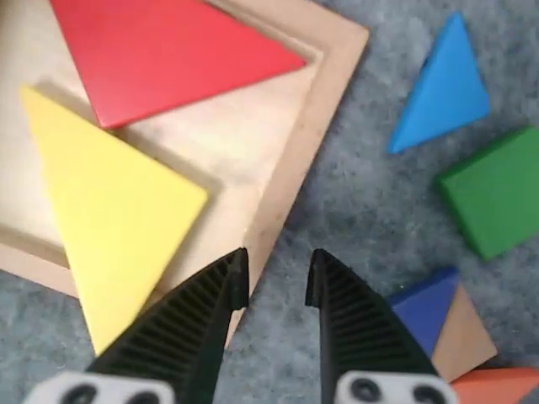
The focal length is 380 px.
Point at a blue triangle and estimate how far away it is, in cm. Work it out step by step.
Position in the image: (442, 84)
Endpoints: (417, 79), (488, 111)
Apparent span = sqrt((488 - 417)^2 + (111 - 79)^2) = 78 px
Actual span ≈ 2.5 cm
Distance = focal length * actual span / apparent span = 380 * 2.5 / 78 = 12.2 cm
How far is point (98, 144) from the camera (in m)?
0.13
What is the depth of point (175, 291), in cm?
10.0
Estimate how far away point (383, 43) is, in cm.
13.0
